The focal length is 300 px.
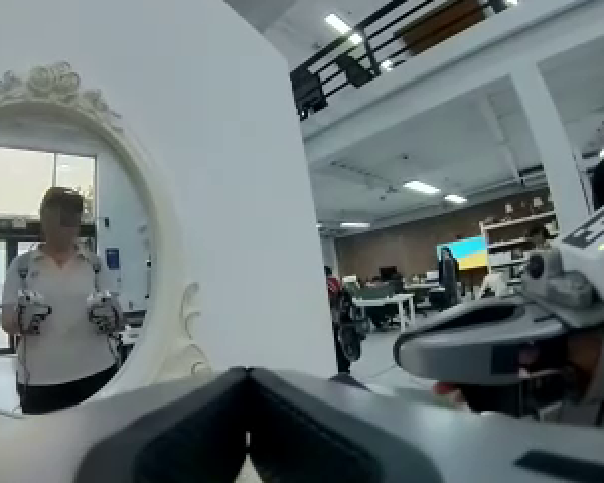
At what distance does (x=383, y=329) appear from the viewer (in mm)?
5875

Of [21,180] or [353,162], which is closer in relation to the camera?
[21,180]

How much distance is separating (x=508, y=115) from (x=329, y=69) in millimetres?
2102

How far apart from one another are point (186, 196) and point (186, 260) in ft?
0.472

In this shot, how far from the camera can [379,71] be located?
274.4 cm

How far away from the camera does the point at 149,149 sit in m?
0.567

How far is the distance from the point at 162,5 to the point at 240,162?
0.506 m

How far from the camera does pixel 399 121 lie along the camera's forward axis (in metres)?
2.623

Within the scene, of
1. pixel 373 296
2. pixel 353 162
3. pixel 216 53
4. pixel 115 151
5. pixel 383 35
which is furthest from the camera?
pixel 373 296

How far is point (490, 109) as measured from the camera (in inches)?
105.29

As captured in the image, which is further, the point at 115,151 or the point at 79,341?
the point at 115,151

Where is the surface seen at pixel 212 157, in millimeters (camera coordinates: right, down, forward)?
(-215, -205, 702)

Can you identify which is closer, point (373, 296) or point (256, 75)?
point (256, 75)

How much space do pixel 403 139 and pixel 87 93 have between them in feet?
10.646

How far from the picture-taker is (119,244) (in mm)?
514

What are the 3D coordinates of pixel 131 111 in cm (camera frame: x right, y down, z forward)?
(-35.2, -27.5, 54.1)

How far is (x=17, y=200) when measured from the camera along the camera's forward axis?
1.250 feet

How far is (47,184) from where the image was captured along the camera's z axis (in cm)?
42.2

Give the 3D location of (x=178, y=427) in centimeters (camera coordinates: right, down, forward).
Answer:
(-3.0, 4.9, 6.8)

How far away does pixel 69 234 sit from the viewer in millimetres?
449

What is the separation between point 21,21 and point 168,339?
725mm

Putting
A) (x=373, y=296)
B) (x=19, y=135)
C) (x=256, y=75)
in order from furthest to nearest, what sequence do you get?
(x=373, y=296) → (x=256, y=75) → (x=19, y=135)

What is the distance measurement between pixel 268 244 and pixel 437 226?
19.745 feet
